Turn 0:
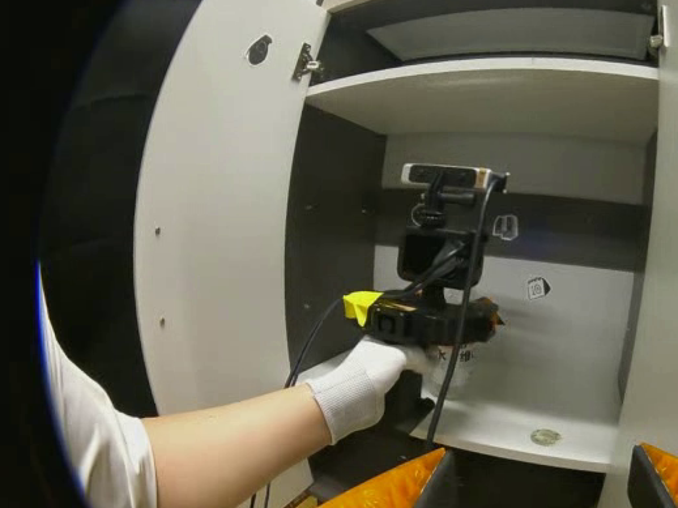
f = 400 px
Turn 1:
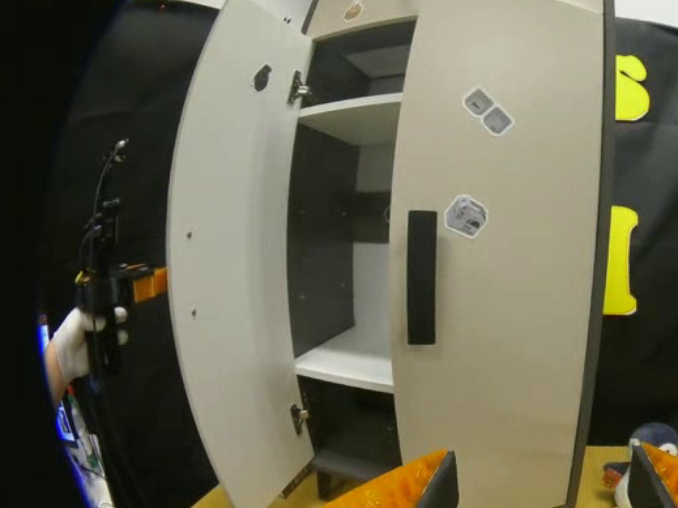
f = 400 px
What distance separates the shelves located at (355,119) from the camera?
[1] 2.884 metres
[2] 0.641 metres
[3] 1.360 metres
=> [2]
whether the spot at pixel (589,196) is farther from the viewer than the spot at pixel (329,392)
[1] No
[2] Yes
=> [1]
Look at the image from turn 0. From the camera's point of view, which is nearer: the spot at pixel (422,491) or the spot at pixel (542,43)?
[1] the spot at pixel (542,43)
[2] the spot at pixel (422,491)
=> [2]
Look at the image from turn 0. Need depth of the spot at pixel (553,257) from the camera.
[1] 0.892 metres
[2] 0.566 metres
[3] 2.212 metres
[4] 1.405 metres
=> [2]
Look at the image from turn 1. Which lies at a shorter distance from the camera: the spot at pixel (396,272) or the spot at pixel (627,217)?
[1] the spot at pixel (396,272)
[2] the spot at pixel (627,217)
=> [1]
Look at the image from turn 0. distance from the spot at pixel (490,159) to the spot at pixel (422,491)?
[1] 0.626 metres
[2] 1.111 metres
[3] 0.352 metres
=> [1]
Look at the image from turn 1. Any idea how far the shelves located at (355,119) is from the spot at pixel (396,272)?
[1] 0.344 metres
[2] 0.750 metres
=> [1]
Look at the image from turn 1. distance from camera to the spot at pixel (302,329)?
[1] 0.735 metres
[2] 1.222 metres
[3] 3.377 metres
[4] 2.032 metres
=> [1]
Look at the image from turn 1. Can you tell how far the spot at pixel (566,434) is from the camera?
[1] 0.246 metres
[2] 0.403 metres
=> [2]
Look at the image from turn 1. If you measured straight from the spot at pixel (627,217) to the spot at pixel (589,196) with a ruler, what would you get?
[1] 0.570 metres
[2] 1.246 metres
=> [1]
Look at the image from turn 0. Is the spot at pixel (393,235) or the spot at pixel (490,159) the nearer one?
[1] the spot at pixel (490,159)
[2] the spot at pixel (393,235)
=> [1]
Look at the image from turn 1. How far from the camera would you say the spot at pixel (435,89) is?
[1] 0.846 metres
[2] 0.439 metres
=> [2]
